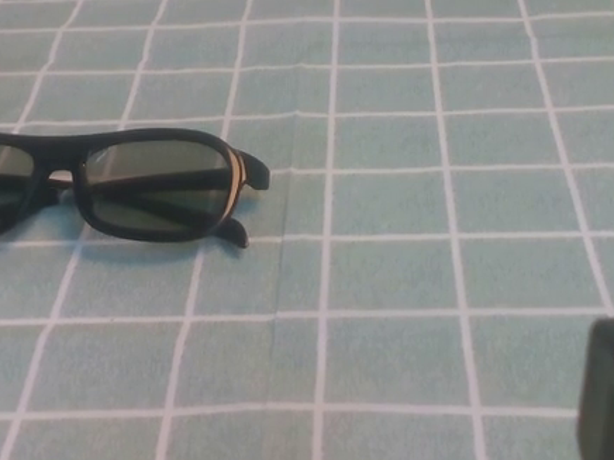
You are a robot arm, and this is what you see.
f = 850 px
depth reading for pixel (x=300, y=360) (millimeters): 311
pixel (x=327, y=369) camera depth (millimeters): 307
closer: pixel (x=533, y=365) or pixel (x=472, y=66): pixel (x=533, y=365)
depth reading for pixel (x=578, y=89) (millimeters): 423
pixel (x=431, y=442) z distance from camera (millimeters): 280
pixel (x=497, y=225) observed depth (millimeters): 355
